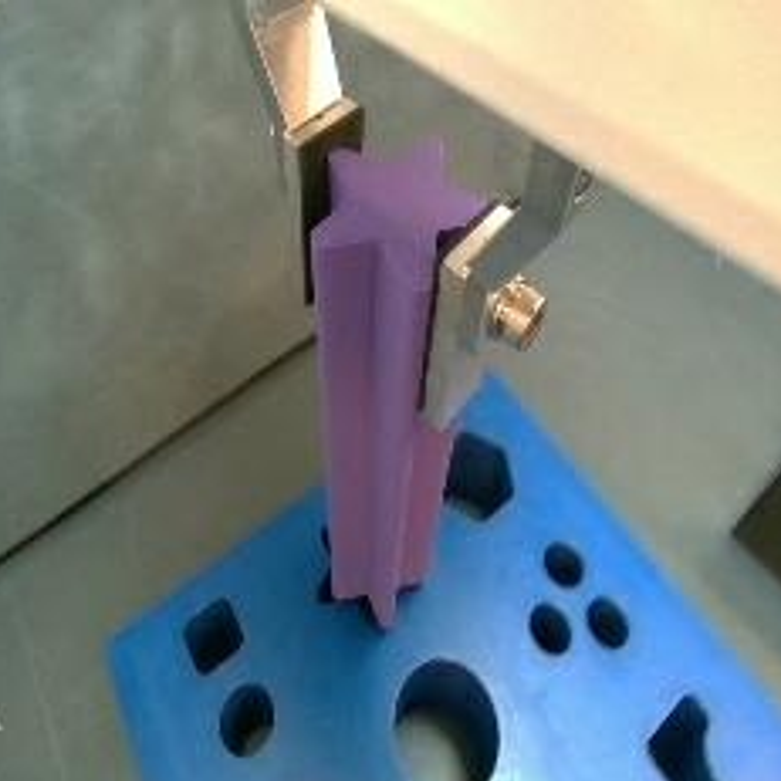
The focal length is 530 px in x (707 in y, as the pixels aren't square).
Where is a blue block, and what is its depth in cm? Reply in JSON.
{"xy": [606, 721], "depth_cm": 21.5}
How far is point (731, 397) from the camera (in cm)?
35.8
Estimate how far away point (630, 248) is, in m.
0.435
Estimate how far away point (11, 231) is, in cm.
29.5
